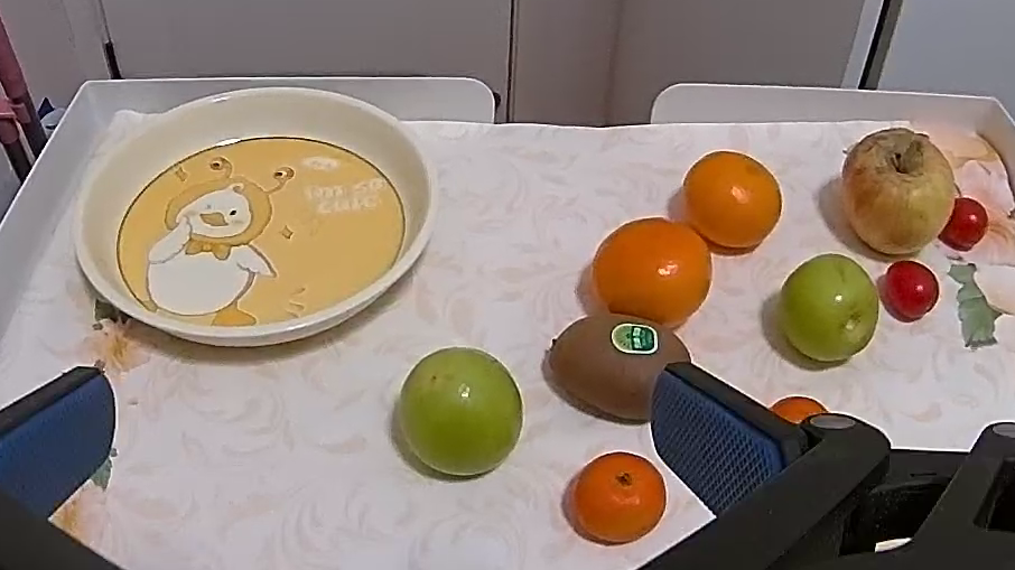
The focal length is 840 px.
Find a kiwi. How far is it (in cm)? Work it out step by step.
Pixel: (608, 360)
Edges: (582, 404), (643, 319)
Size in pixels = √((643 - 582)² + (404 - 319)²) = 105 px
Physical size ≈ 4.7 cm
Depth = focal length × physical size / size in pixels = 840 × 4.7 / 105 = 37.6 cm
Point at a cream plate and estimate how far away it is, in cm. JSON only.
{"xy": [254, 218], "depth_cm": 48.1}
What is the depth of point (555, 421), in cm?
37.4
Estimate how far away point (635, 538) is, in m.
0.32
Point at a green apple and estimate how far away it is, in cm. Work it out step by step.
Pixel: (459, 416)
Edges: (440, 471), (480, 350)
Size in pixels = √((480 - 440)² + (471 - 350)²) = 127 px
Physical size ≈ 5.5 cm
Depth = focal length × physical size / size in pixels = 840 × 5.5 / 127 = 36.4 cm
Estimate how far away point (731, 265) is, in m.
0.44
